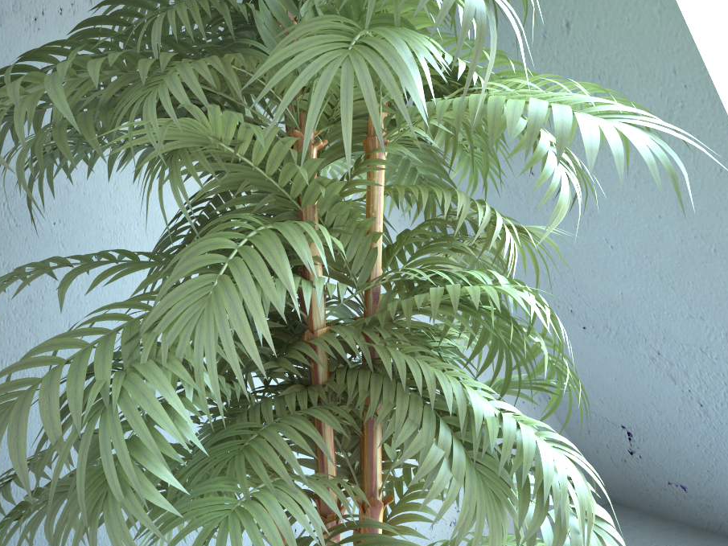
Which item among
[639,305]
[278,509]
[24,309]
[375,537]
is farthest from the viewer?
[639,305]

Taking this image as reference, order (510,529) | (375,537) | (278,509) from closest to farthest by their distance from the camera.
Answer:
(278,509) → (375,537) → (510,529)

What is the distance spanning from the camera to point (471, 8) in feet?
1.79

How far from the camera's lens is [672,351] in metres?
2.03

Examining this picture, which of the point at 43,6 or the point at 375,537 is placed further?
the point at 43,6

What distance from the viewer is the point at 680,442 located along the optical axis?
90.7 inches

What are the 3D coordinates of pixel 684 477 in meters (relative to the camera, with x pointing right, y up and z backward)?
(1.09, -0.69, -2.42)

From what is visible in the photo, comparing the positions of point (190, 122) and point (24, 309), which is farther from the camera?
point (24, 309)

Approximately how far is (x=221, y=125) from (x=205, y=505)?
0.39m

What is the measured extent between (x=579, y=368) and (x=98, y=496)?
2029mm

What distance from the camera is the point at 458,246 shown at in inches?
43.0

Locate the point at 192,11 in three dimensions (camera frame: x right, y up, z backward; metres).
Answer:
(-0.21, 0.31, -0.86)

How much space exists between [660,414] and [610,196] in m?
0.87

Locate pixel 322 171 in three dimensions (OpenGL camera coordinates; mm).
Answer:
(-82, 203, -1427)

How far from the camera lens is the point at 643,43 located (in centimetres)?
145

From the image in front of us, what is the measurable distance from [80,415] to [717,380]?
1840 millimetres

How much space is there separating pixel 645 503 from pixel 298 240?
2.45m

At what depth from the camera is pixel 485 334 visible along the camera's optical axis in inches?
41.3

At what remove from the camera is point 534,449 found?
755mm

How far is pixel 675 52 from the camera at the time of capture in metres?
1.42

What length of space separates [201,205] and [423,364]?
1.30 metres

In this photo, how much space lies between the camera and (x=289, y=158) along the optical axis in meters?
0.87
